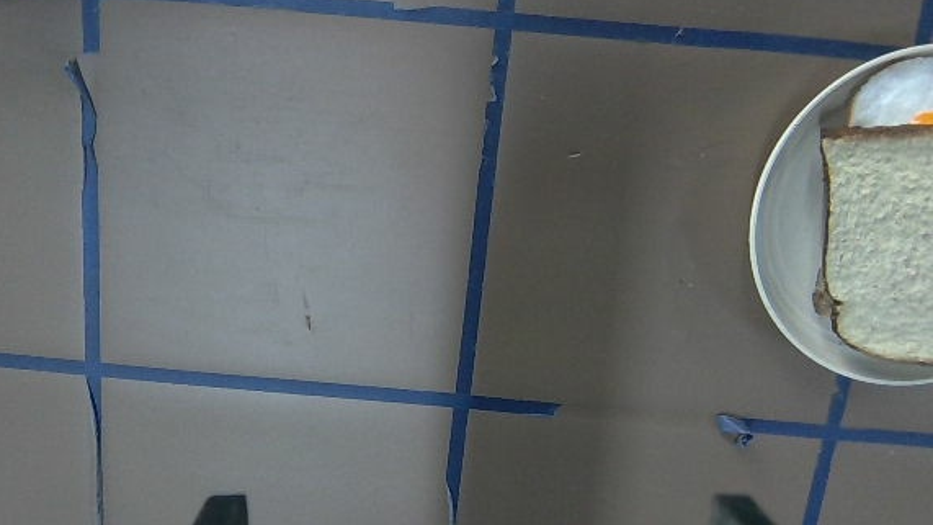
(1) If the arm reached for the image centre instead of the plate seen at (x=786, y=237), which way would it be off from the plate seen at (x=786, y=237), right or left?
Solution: left
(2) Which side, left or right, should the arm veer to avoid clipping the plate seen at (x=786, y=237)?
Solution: left
